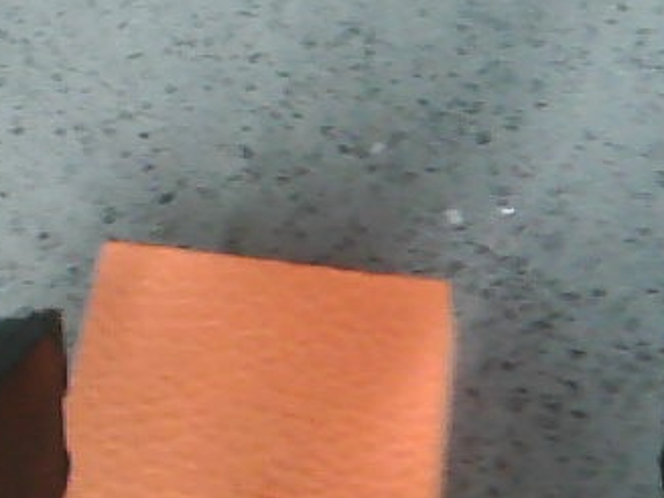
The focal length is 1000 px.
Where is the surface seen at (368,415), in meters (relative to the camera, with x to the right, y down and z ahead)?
(0.006, 0.025, 0.156)

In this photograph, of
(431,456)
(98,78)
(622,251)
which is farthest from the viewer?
(98,78)

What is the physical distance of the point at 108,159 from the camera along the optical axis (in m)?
0.233

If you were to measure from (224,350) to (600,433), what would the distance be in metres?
0.089

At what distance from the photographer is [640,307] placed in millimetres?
214

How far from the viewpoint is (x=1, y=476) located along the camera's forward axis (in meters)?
0.098

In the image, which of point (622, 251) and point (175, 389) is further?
point (622, 251)

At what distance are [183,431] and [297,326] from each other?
23 mm

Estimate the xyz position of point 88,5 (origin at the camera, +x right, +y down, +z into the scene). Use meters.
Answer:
(-0.060, -0.060, 0.243)

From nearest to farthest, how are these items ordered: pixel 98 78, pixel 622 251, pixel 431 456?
pixel 431 456 → pixel 622 251 → pixel 98 78

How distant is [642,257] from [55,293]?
12.9cm

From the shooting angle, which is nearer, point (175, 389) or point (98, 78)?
point (175, 389)

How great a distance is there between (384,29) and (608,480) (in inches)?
4.36

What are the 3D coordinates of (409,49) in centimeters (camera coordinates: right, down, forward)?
(1.8, -4.7, 23.2)

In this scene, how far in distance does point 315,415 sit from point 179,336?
2.5 centimetres

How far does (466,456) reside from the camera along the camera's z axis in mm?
211

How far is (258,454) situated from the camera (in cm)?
15.6

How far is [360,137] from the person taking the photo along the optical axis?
22.9cm

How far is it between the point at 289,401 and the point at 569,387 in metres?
0.078

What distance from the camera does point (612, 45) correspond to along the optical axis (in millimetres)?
227

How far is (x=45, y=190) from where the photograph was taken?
233 millimetres

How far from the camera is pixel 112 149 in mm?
234

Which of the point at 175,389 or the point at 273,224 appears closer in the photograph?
the point at 175,389
